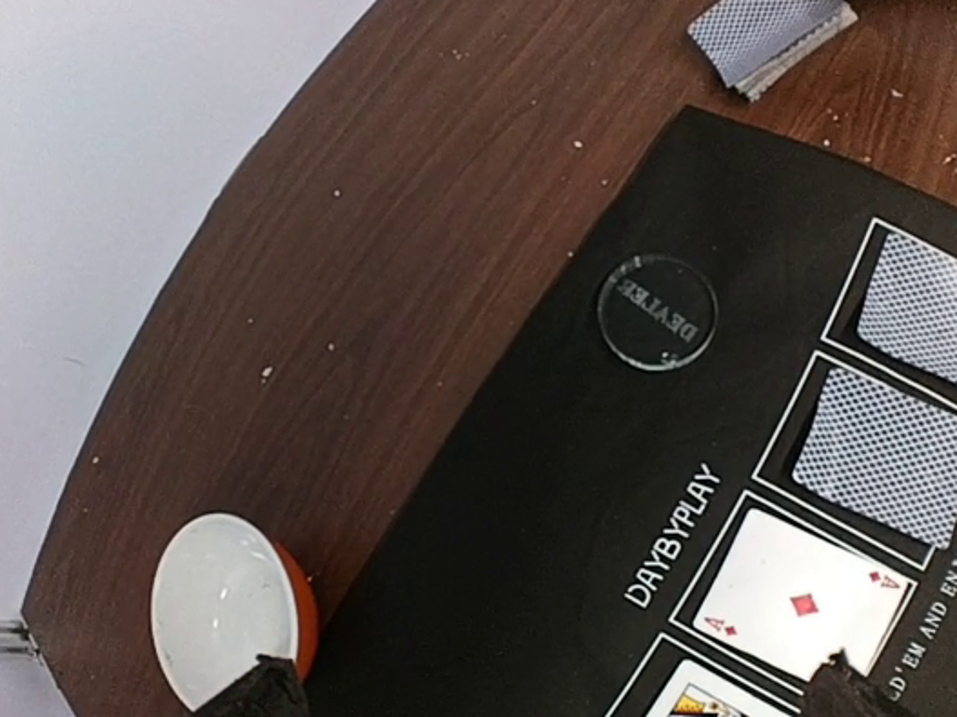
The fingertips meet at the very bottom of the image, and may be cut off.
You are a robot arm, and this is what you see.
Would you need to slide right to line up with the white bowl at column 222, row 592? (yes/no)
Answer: No.
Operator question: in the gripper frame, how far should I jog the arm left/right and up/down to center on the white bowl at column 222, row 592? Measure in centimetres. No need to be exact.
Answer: Left: 20 centimetres / down: 16 centimetres.
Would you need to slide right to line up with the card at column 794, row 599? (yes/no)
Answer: Yes.
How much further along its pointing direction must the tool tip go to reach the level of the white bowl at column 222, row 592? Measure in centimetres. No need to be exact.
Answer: 17 centimetres.
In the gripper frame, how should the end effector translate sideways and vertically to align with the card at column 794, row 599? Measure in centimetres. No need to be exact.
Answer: Right: 11 centimetres / down: 11 centimetres.
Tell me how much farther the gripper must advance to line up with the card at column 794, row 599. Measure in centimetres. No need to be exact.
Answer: 13 centimetres.
